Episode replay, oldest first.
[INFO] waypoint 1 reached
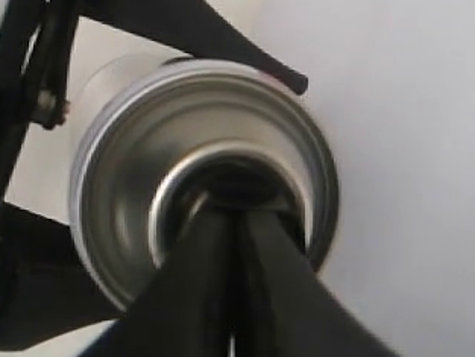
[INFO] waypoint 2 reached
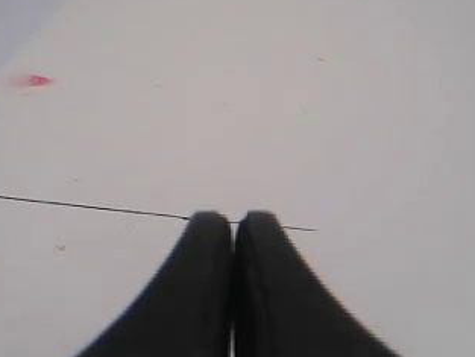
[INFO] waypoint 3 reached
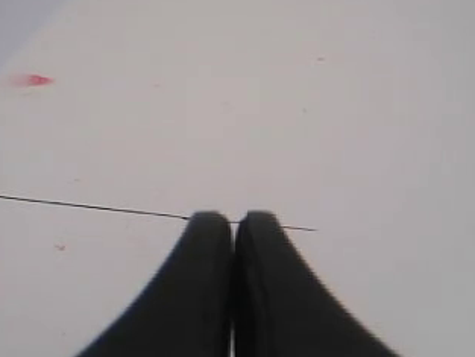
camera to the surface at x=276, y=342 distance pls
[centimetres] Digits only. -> 8.0
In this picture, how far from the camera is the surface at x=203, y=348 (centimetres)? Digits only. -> 7.8
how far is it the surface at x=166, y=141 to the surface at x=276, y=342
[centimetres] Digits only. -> 36.2
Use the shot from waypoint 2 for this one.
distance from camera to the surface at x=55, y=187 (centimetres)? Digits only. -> 40.5
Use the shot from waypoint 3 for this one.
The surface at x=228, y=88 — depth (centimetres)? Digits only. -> 48.0
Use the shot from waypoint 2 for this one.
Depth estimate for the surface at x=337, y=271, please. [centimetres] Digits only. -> 36.6
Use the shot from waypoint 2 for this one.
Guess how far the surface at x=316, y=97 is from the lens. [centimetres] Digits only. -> 47.4
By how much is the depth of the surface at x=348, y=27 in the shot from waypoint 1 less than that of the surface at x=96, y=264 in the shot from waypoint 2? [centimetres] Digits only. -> 8.0
